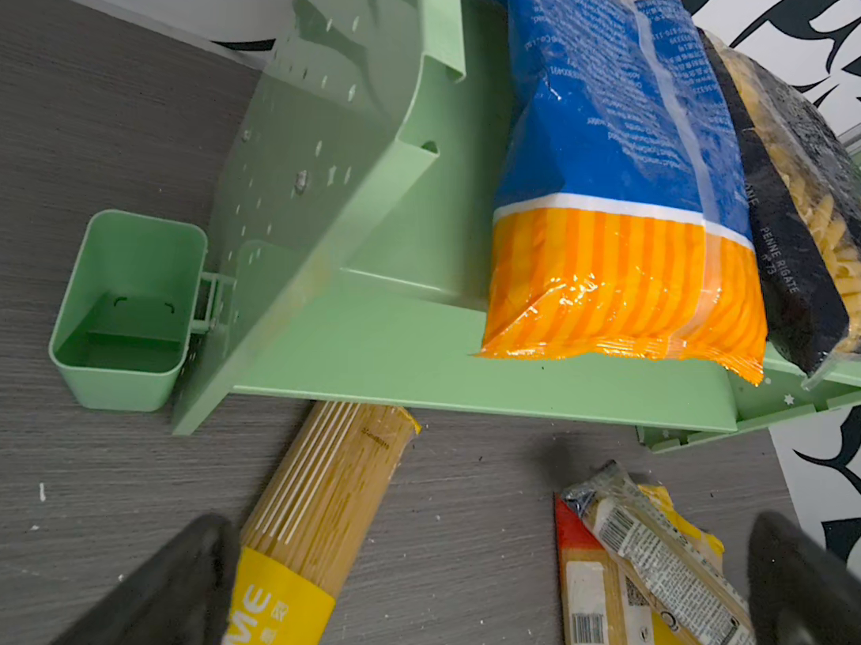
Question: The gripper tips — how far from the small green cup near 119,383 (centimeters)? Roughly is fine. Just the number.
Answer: 29

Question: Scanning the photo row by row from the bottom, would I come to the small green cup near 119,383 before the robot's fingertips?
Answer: no

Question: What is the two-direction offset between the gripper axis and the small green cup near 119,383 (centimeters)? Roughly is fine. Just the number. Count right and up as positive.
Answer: -20, -11

